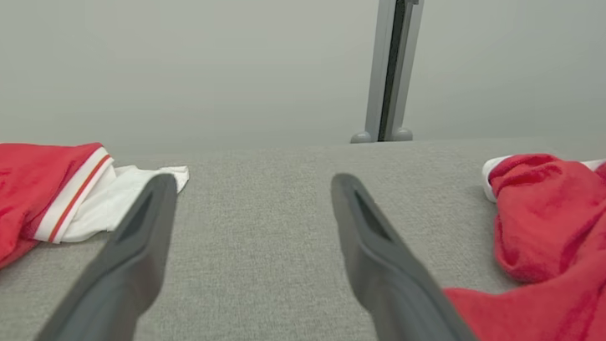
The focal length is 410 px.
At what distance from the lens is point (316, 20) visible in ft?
2.17

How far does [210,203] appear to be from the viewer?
339mm

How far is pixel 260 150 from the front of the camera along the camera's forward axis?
437 millimetres

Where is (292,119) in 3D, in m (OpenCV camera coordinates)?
(-0.021, -0.092, 0.740)

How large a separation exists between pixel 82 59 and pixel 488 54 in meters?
0.70

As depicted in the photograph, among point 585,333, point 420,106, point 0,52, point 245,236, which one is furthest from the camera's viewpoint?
point 420,106

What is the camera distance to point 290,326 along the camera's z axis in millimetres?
233

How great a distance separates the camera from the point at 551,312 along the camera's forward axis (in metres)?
0.21

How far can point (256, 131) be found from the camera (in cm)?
73.8

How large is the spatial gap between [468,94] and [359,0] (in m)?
0.28

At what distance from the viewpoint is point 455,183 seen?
1.235ft

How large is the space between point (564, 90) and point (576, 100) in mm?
39

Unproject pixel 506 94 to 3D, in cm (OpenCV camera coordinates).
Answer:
(37.9, -14.4, 79.4)

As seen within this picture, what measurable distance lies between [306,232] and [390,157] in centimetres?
16.1

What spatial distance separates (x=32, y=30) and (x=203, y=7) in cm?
27.0

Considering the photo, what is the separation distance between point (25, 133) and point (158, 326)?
0.60 metres

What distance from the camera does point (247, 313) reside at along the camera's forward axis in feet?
0.79

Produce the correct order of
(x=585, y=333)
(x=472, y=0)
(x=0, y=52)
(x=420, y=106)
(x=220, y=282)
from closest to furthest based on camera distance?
1. (x=585, y=333)
2. (x=220, y=282)
3. (x=0, y=52)
4. (x=472, y=0)
5. (x=420, y=106)

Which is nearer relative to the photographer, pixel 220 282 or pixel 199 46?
pixel 220 282

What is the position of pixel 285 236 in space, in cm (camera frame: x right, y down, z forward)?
(-1.4, 4.9, 30.0)

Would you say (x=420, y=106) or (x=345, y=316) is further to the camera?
(x=420, y=106)

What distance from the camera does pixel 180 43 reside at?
63.8 cm

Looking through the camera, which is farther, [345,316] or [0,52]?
[0,52]
